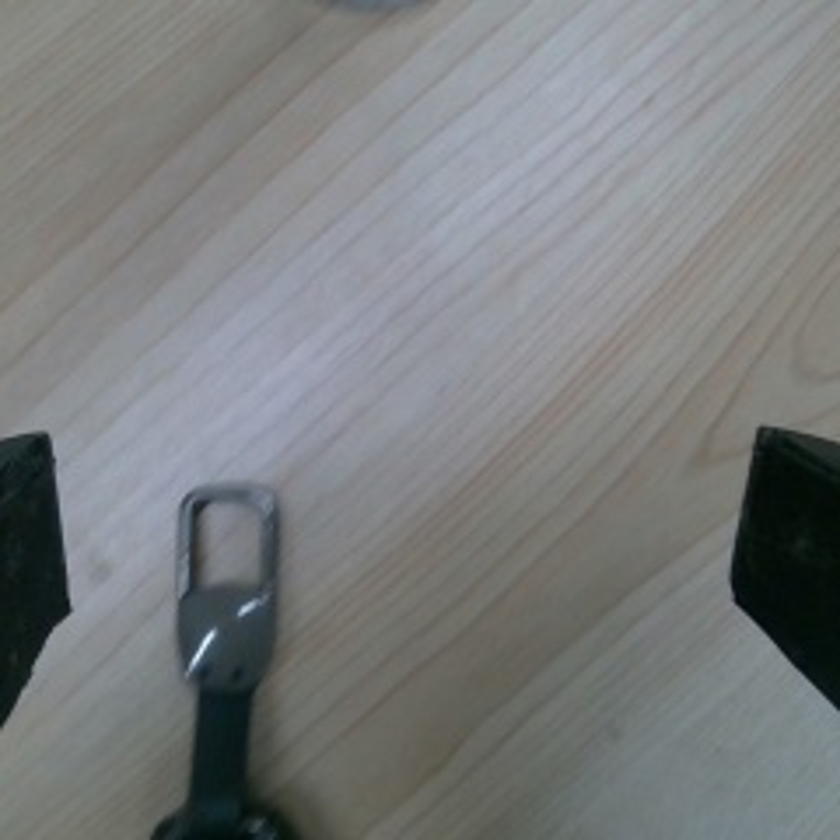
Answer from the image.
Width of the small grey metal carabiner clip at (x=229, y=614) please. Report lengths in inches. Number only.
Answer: 0.9
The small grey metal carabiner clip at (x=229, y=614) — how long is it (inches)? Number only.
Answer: 1.7
